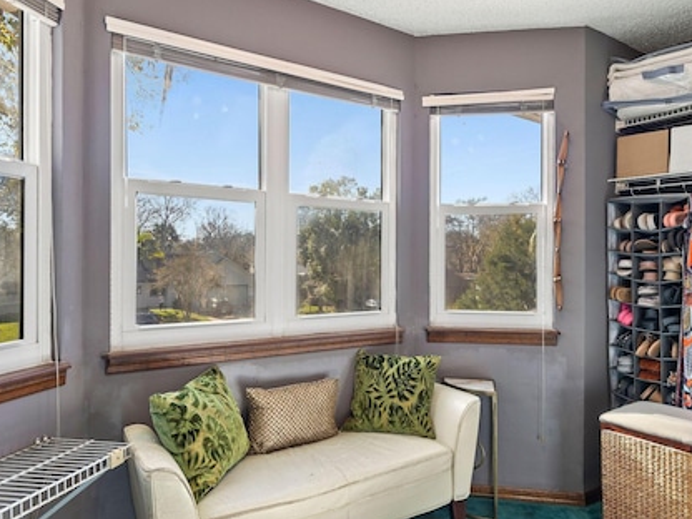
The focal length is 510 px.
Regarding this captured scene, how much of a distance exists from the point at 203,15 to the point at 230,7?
0.14 m

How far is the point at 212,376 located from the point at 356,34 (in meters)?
1.87

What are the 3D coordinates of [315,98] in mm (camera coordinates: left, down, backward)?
(153, -836, -2677)

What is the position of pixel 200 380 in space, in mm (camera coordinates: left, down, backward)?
(589, 494, -2161)

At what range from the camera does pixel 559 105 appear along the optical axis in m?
2.68

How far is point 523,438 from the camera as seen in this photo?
274cm

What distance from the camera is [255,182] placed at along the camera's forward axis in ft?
8.24

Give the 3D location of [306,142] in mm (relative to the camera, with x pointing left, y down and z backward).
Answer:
(194, -607, -2663)

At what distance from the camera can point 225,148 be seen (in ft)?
8.00

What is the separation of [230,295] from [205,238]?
289mm

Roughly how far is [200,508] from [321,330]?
1.07 meters

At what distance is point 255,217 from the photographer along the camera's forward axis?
251 centimetres

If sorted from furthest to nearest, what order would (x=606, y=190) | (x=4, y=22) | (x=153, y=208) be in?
(x=606, y=190) > (x=153, y=208) > (x=4, y=22)

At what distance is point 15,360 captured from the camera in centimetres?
186

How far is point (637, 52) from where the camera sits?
9.45 ft

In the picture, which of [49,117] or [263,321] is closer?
[49,117]

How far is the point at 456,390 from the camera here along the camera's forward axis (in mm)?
2505

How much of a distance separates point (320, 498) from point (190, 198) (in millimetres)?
1375

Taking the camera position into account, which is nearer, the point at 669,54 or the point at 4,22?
the point at 4,22

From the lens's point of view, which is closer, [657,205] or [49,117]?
[49,117]

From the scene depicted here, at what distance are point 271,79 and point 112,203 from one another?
0.92 meters

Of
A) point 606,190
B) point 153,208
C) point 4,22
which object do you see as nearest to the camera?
point 4,22

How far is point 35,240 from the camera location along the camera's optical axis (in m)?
1.93
